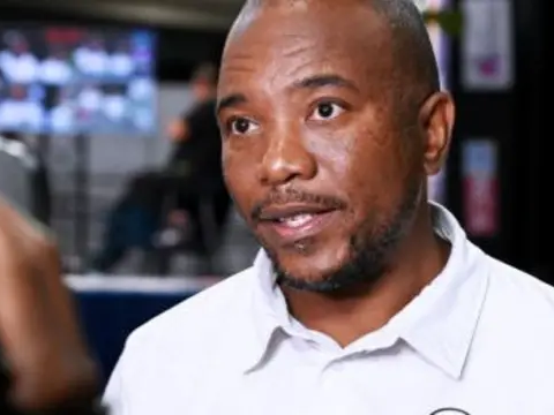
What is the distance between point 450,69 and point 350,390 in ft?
13.0

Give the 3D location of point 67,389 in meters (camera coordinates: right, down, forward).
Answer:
(-0.07, 0.06, 0.53)

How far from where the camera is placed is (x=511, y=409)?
4.77ft

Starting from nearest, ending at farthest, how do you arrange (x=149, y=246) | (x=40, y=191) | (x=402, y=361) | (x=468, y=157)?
1. (x=402, y=361)
2. (x=40, y=191)
3. (x=468, y=157)
4. (x=149, y=246)

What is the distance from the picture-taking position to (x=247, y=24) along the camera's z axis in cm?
156

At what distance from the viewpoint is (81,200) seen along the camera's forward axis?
10.1m

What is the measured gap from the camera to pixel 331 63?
151cm

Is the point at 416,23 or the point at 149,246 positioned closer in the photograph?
the point at 416,23

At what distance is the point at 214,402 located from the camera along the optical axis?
1539 mm

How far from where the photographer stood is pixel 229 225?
9.42 meters

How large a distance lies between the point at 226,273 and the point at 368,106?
6592 mm

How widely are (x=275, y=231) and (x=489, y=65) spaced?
4041 millimetres

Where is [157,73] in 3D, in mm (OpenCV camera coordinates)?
(-899, -1012, 11984)

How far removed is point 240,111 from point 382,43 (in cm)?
15

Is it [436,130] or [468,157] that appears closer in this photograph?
[436,130]

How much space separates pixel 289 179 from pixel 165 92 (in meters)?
11.0

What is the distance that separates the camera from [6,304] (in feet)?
1.71

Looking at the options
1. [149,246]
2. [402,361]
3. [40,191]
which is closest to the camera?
[402,361]

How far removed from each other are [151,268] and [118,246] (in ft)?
1.01

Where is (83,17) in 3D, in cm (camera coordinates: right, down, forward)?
(-139, -137, 1149)

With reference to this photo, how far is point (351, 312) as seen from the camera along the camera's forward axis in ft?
5.23

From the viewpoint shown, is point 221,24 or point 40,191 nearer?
point 40,191

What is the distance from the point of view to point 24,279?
1.74 feet
